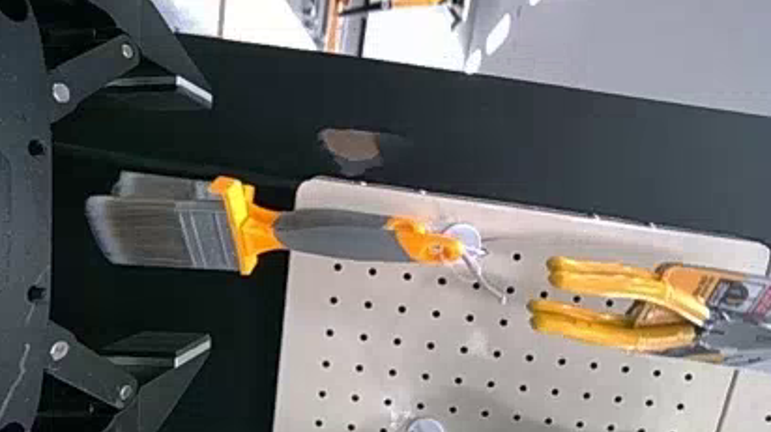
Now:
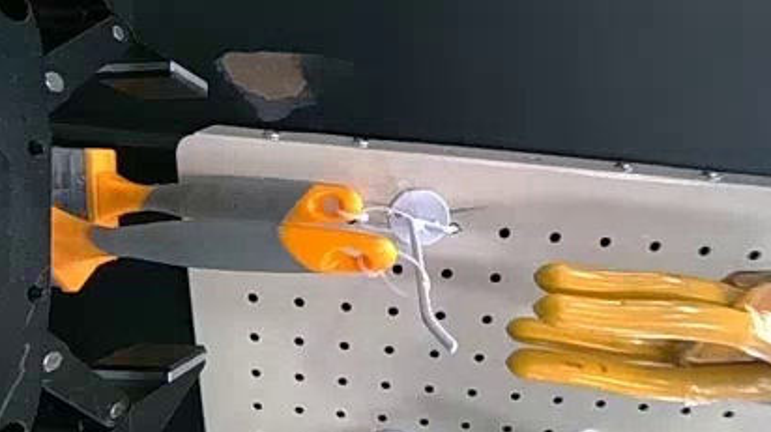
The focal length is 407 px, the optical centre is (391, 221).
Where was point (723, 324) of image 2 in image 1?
[654, 288]
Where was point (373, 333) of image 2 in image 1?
[420, 331]
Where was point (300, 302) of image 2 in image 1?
[368, 304]
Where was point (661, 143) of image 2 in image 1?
[617, 203]
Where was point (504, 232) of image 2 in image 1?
[517, 256]
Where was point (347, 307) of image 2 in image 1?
[402, 310]
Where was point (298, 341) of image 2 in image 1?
[363, 337]
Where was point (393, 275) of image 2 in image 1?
[438, 286]
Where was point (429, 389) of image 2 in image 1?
[458, 381]
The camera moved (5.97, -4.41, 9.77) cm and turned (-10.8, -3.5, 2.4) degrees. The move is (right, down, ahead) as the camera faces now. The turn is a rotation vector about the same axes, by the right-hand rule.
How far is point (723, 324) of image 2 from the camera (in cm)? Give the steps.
In image 1: (654, 288)
Lens distortion: small
Without the rotation = (654, 288) rotated by (10.8, 3.5, -2.4) degrees = (689, 200)
Parallax in y = 200 − 324 = -124 px
Pixels from centre = 200 − 221 = -21 px
Depth = (focal length × move down − pixels from centre × move ahead) / parallax = (407 × (-4.41) − (-21) × 9.77) / (-124) = (-1794.87 − (-205.17)) / (-124) = -1589.7 / (-124) = 12.8 cm
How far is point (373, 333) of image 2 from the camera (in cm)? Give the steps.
In image 1: (420, 331)
Lens distortion: small
Without the rotation = (420, 331) rotated by (10.8, 3.5, -2.4) degrees = (447, 250)
Parallax in y = 250 − 333 = -83 px
Pixels from centre = 250 − 221 = 29 px
Depth = (focal length × move down − pixels from centre × move ahead) / parallax = (407 × (-4.41) − 29 × 9.77) / (-83) = (-1794.87 − 283.33) / (-83) = -2078.2 / (-83) = 25.0 cm
